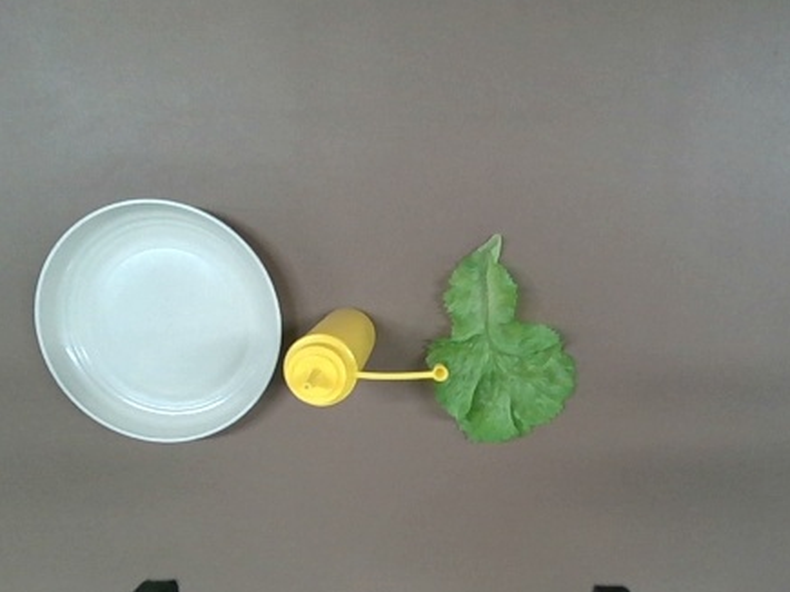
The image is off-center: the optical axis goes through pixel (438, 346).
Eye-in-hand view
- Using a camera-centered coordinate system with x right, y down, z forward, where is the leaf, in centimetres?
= (5.9, 3.2, 58.7)
